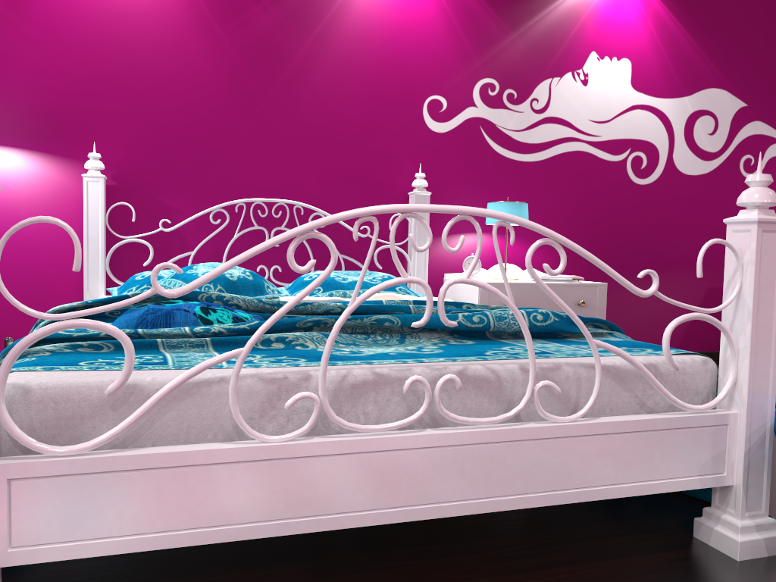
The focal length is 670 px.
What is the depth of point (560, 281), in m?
3.62
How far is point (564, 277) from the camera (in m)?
3.62
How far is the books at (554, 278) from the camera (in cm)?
362.2
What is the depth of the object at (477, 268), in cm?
357.2
